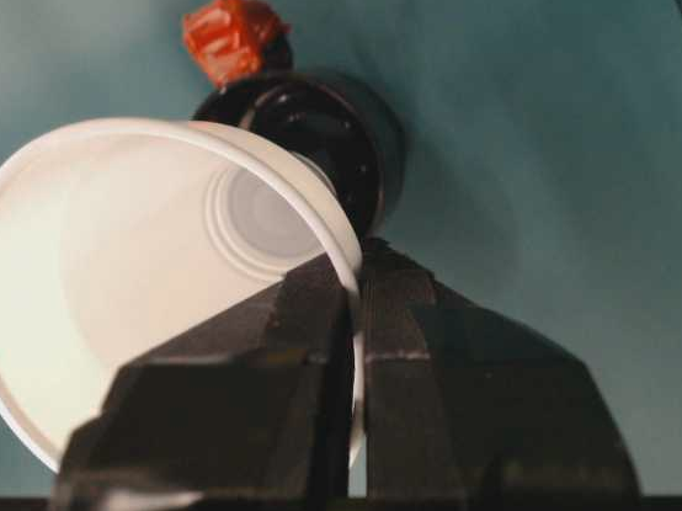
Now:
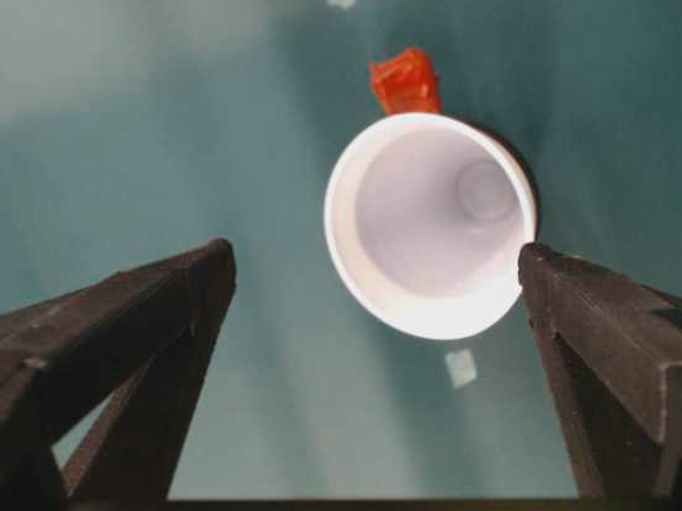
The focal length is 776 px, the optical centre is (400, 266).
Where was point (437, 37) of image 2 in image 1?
out of view
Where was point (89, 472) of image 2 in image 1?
on the gripper
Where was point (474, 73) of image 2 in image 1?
[376, 27]
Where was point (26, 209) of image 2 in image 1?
out of view
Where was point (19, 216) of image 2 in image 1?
out of view
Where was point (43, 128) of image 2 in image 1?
out of view
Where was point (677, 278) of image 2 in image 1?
[645, 228]
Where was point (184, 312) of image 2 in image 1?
on the gripper
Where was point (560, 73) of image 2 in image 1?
[472, 11]
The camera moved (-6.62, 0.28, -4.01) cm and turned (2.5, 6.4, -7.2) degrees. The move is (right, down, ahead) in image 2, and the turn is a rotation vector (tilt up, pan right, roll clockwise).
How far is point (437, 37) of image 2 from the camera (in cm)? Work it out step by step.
Match in image 1: out of view, so can't triangulate
Estimated depth ≈ 34.6 cm
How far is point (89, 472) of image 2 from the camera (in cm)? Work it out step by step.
Match in image 1: it moves with the camera, so can't triangulate
Estimated depth ≈ 8.8 cm
